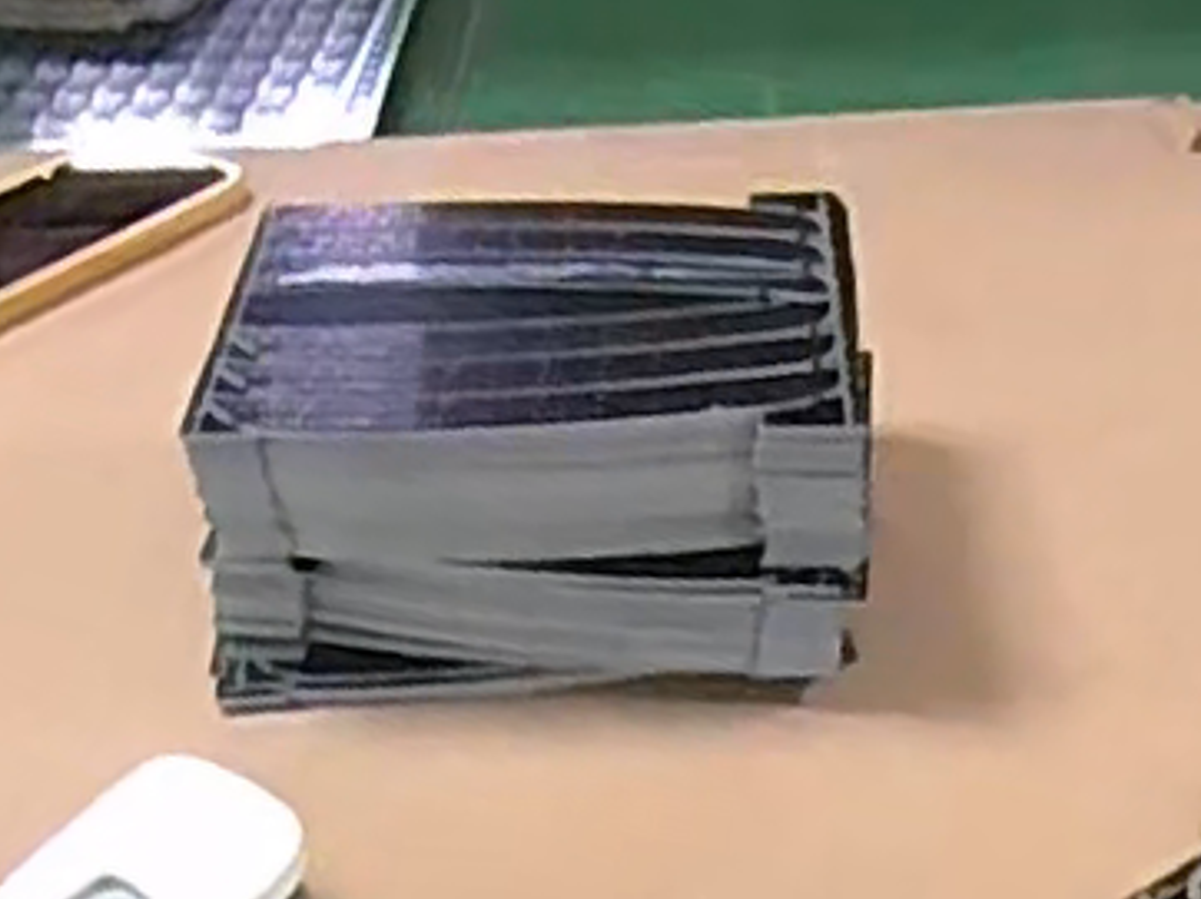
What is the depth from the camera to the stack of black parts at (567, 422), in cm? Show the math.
Opposite edges: (181, 443), (871, 443)
Physical size across the line of sight ≈ 18.4 cm
Size in the image = 871 - 181 = 690 px
Focal length ≈ 2080 px
Depth = focal length × physical size / size in the image = 2080 × 18.4 / 690 = 55.5 cm
